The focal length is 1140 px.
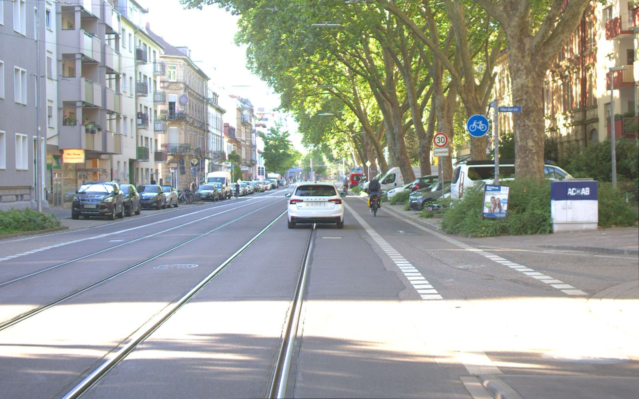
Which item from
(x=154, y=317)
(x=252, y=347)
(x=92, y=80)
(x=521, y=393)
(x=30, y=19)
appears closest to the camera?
(x=521, y=393)

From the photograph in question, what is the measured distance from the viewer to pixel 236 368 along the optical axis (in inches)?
361

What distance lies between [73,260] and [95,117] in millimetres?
46371

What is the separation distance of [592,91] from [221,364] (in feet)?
215

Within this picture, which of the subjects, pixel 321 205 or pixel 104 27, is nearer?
pixel 321 205

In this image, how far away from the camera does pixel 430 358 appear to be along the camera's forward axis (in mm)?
9850

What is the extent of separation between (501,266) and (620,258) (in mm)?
3854

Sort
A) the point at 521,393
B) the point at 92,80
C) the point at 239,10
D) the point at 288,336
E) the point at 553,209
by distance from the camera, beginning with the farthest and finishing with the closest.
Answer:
the point at 92,80 > the point at 239,10 > the point at 553,209 > the point at 288,336 > the point at 521,393

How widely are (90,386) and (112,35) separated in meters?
67.9

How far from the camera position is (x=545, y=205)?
30.3 metres

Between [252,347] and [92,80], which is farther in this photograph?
[92,80]

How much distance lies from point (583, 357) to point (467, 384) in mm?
1687

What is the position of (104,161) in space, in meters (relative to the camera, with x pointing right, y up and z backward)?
(-14.63, 2.30, -78.40)

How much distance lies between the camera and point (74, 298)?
15.0 metres

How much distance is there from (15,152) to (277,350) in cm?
4719

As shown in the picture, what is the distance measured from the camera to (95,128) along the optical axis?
67.1 m

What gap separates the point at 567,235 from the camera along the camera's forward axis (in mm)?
29210

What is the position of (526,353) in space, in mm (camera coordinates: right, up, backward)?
(1874, -1412, -10234)

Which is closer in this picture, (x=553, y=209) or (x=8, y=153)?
(x=553, y=209)

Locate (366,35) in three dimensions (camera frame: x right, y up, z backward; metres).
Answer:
(2.79, 8.94, -64.05)

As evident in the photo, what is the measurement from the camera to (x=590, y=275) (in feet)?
57.0

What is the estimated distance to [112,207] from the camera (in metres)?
49.0

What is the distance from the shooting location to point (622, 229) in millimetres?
30279
